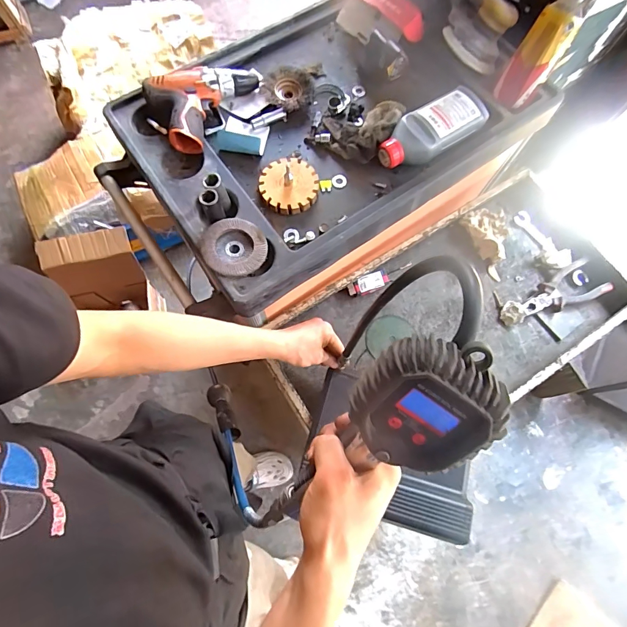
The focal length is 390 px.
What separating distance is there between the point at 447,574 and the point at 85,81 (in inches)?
77.82

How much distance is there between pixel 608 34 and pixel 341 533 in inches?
32.75

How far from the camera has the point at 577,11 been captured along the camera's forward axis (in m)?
0.531

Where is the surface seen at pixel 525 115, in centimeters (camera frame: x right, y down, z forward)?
(33.5, -31.2, 60.9)

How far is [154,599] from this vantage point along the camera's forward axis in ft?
0.947

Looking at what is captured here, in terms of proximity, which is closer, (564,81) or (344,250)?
(344,250)

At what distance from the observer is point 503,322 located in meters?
0.716

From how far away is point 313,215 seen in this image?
0.587 metres

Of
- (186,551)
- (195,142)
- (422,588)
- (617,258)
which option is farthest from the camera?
(617,258)

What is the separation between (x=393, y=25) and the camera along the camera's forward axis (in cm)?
61.9

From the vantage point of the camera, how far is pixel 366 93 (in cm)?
63.2

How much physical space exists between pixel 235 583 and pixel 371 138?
0.608 metres

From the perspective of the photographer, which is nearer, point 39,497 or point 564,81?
point 39,497

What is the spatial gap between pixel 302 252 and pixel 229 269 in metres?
0.106

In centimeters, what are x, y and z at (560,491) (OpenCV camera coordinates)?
(75.7, 54.5, 118.2)

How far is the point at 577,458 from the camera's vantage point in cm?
120.0

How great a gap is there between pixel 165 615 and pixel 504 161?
2.719 feet

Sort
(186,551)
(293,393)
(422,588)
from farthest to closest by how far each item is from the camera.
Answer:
1. (422,588)
2. (293,393)
3. (186,551)

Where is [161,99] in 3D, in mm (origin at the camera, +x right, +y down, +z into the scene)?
(-229, -322, 581)

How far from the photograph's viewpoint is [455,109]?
0.581 m

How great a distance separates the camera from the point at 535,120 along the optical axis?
2.015 ft

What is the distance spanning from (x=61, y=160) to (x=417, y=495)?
4.523ft

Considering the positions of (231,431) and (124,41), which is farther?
(124,41)
